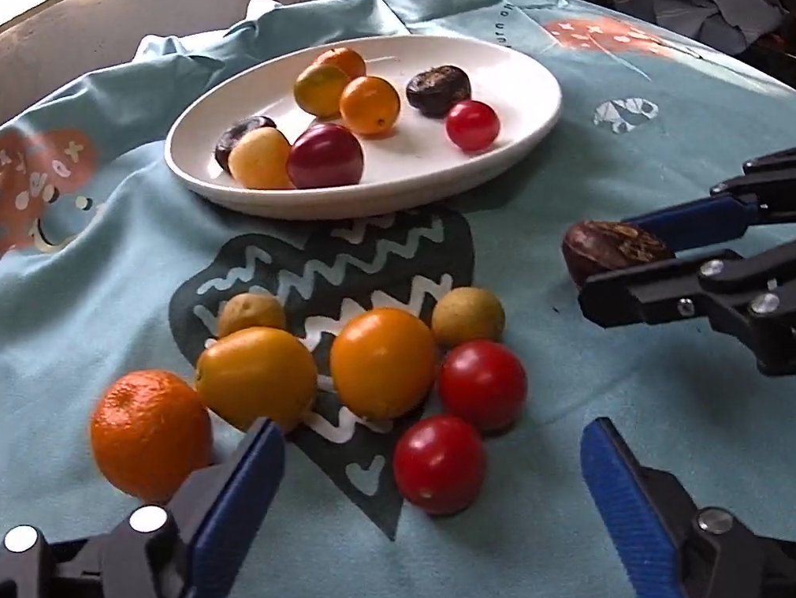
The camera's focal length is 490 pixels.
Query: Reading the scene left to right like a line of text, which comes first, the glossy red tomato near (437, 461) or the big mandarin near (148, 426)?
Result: The big mandarin
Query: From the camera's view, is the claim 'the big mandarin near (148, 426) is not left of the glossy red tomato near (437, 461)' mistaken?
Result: Yes
